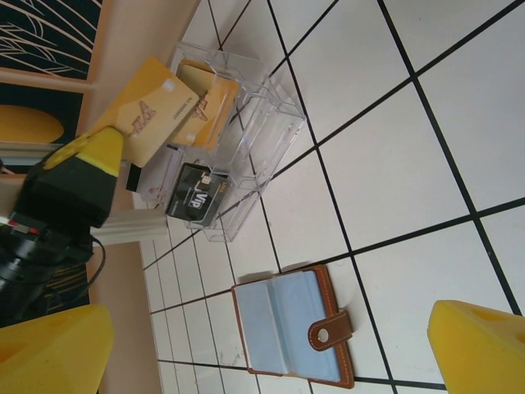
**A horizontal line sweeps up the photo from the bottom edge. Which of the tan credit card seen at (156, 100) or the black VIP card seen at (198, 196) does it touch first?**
The black VIP card

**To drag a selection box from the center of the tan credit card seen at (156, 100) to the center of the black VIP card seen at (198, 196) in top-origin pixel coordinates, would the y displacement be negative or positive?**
Positive

